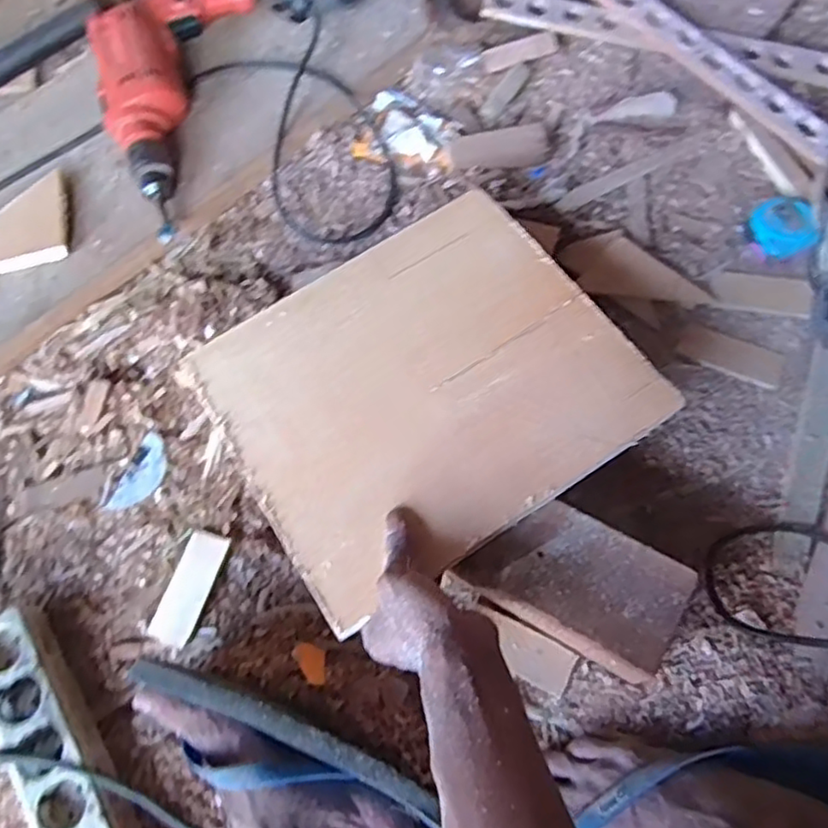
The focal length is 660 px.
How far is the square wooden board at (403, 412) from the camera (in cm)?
55.0
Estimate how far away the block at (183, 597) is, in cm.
57.2
